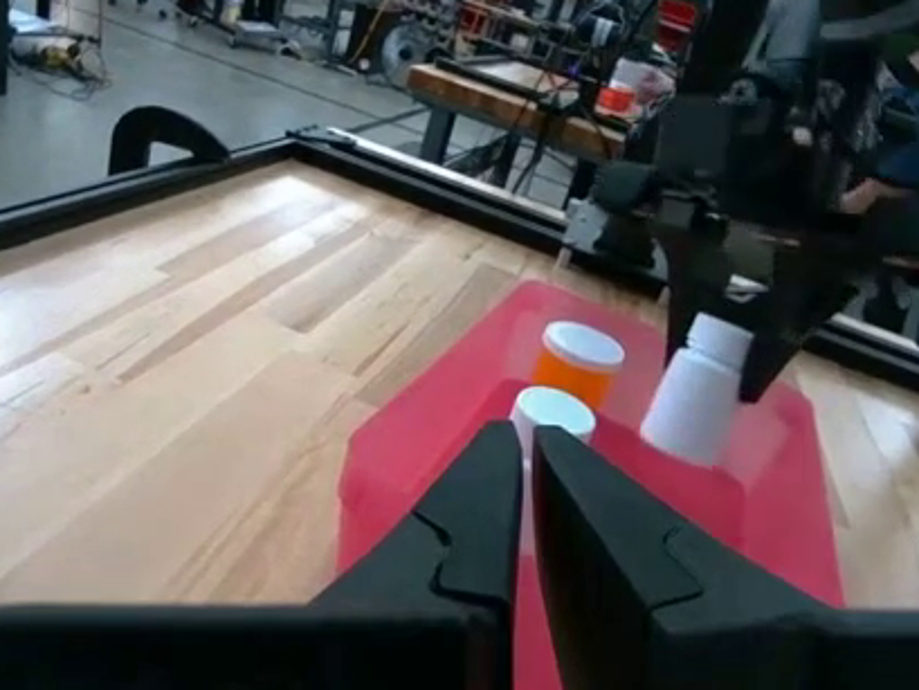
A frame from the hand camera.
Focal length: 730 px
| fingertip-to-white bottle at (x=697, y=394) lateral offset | Right: 0.10 m |
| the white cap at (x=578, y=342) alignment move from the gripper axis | Right: 0.05 m, then down: 0.08 m |
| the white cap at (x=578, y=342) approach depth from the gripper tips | 0.27 m |
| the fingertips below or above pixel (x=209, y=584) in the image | Above |
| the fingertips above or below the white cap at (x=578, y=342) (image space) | Below |
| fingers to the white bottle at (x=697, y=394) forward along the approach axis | 0.22 m |
